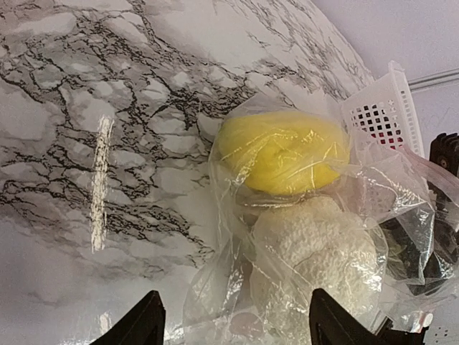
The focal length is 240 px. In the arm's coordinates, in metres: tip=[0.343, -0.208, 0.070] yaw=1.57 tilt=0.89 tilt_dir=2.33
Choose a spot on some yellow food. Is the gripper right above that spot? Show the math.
Yellow food: pixel (281, 152)
Going straight down, the gripper lands at: (167, 273)
Gap right in the image ≈ 0.048 m
Gap up in the image ≈ 0.073 m
Image right, in the arm's axes = (cos(yaw), sin(yaw)) = (cos(1.57), sin(1.57)) = (0.001, 1.000)
Image up, in the arm's axes = (-sin(yaw), cos(yaw)) = (-1.000, 0.001)
Move = gap right × image right + gap up × image up = 0.048 × (0.001, 1.000) + 0.073 × (-1.000, 0.001) = (-0.073, 0.048) m
Target = tip + move = (0.343, -0.208) + (-0.073, 0.048) = (0.270, -0.160) m
Distance to move = √((-0.073)² + 0.048²) = 0.087 m
Lined up (within 0.02 m)? 0.087 ≥ 0.02, so no
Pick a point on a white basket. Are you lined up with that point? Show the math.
White basket: pixel (380, 109)
Going straight down, the gripper lands at: (167, 273)
Gap right in the image ≈ 0.267 m
Gap up in the image ≈ 0.168 m
Image right, in the arm's axes = (cos(yaw), sin(yaw)) = (cos(1.57), sin(1.57)) = (0.001, 1.000)
Image up, in the arm's axes = (-sin(yaw), cos(yaw)) = (-1.000, 0.001)
Move = gap right × image right + gap up × image up = 0.267 × (0.001, 1.000) + 0.168 × (-1.000, 0.001) = (-0.168, 0.267) m
Target = tip + move = (0.343, -0.208) + (-0.168, 0.267) = (0.175, 0.059) m
Distance to move = √((-0.168)² + 0.267²) = 0.315 m
Lined up (within 0.02 m)? 0.315 ≥ 0.02, so no
